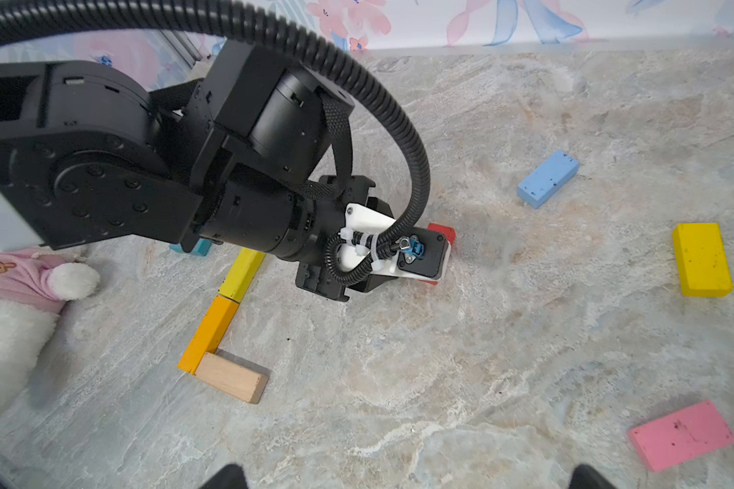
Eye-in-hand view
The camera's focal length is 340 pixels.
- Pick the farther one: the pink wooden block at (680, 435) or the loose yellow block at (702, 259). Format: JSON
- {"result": "loose yellow block"}
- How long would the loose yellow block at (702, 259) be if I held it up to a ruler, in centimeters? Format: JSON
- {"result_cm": 6.4}
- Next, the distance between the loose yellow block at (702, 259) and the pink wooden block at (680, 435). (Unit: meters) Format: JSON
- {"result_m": 0.143}
